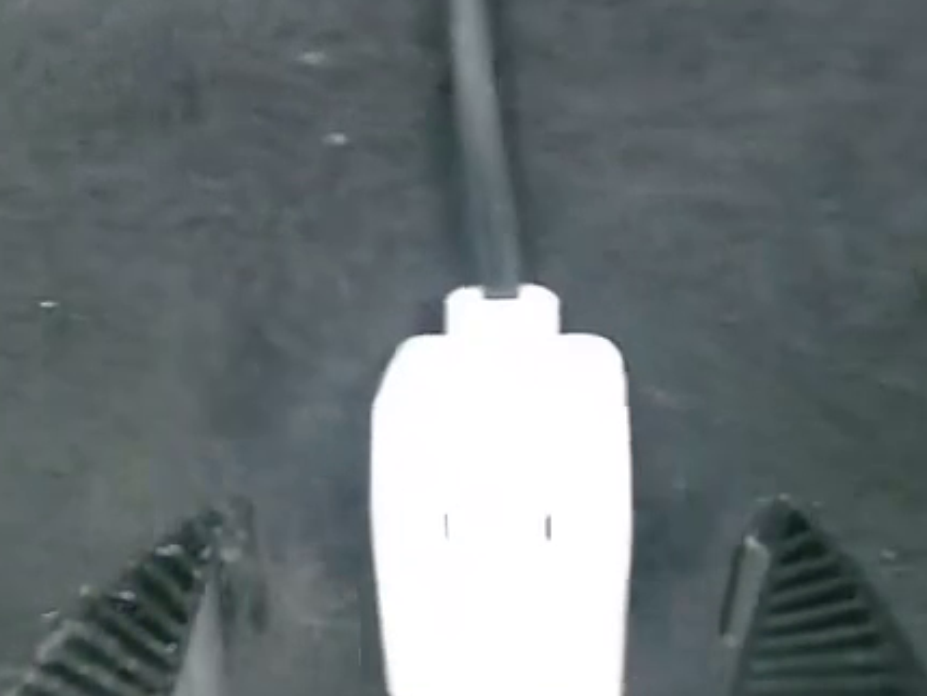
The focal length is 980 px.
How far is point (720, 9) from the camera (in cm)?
10.4
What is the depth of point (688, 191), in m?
0.112
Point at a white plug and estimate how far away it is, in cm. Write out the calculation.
Position in the image: (502, 515)
Edges: (379, 605), (625, 605)
Size in pixels = 625 - 379 = 246 px
True size ≈ 2.9 cm
Depth = focal length * true size / size in pixels = 980 * 2.9 / 246 = 11.6 cm
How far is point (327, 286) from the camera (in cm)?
12.5
